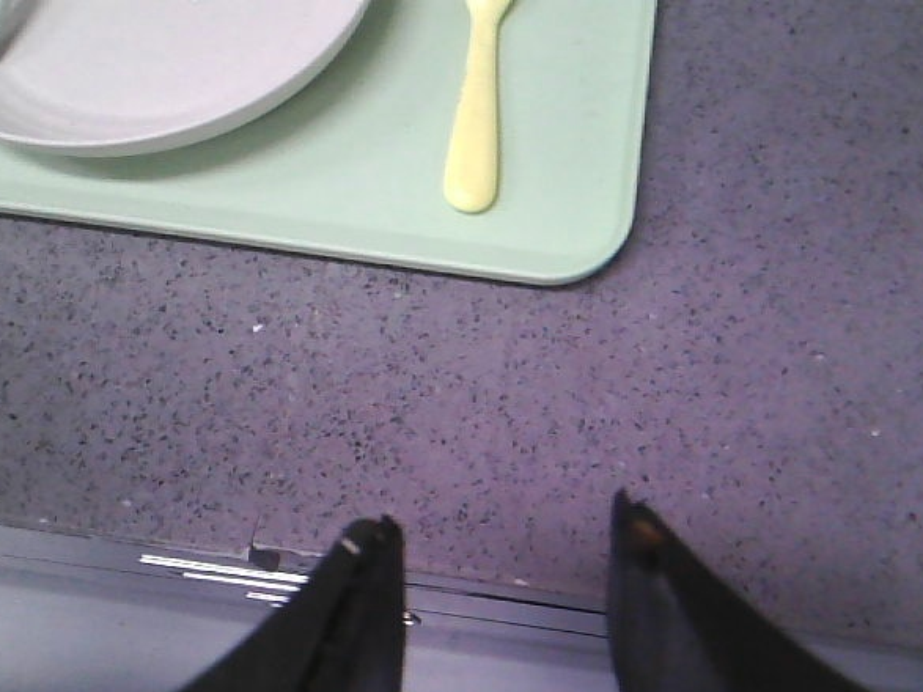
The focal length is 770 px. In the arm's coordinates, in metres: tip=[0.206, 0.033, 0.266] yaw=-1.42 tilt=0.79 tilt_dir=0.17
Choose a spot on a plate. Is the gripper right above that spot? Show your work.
Plate: pixel (91, 77)
Going straight down, the gripper lands at: (518, 649)
Offset right in the picture ≈ -0.182 m
Offset up in the picture ≈ 0.242 m
Picture right, in the arm's axes = (cos(yaw), sin(yaw)) = (cos(-1.42), sin(-1.42)) = (0.150, -0.989)
Picture up, in the arm's axes = (-sin(yaw), cos(yaw)) = (0.989, 0.150)
Move = offset right × picture right + offset up × picture up = -0.182 × (0.150, -0.989) + 0.242 × (0.989, 0.150) = (0.212, 0.216) m
Goal = tip + move = (0.206, 0.033) + (0.212, 0.216) = (0.418, 0.249) m
Length of the move = √(0.212² + 0.216²) = 0.303 m
Lined up (within 0.02 m)? 0.303 ≥ 0.02, so no
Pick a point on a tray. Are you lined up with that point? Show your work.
Tray: pixel (332, 173)
Going straight down, the gripper lands at: (518, 649)
Offset right in the picture ≈ -0.072 m
Offset up in the picture ≈ 0.189 m
Picture right, in the arm's axes = (cos(yaw), sin(yaw)) = (cos(-1.42), sin(-1.42)) = (0.150, -0.989)
Picture up, in the arm's axes = (-sin(yaw), cos(yaw)) = (0.989, 0.150)
Move = offset right × picture right + offset up × picture up = -0.072 × (0.150, -0.989) + 0.189 × (0.989, 0.150) = (0.176, 0.100) m
Goal = tip + move = (0.206, 0.033) + (0.176, 0.100) = (0.382, 0.133) m
Length of the move = √(0.176² + 0.100²) = 0.202 m
Lined up (within 0.02 m)? 0.202 ≥ 0.02, so no
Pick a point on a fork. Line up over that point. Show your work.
Fork: pixel (469, 173)
Going straight down, the gripper lands at: (518, 649)
Offset right in the picture ≈ -0.014 m
Offset up in the picture ≈ 0.184 m
Picture right, in the arm's axes = (cos(yaw), sin(yaw)) = (cos(-1.42), sin(-1.42)) = (0.150, -0.989)
Picture up, in the arm's axes = (-sin(yaw), cos(yaw)) = (0.989, 0.150)
Move = offset right × picture right + offset up × picture up = -0.014 × (0.150, -0.989) + 0.184 × (0.989, 0.150) = (0.180, 0.041) m
Goal = tip + move = (0.206, 0.033) + (0.180, 0.041) = (0.386, 0.074) m
Length of the move = √(0.180² + 0.041²) = 0.185 m
Lined up before the move (within 0.02 m)? 0.185 ≥ 0.02, so no
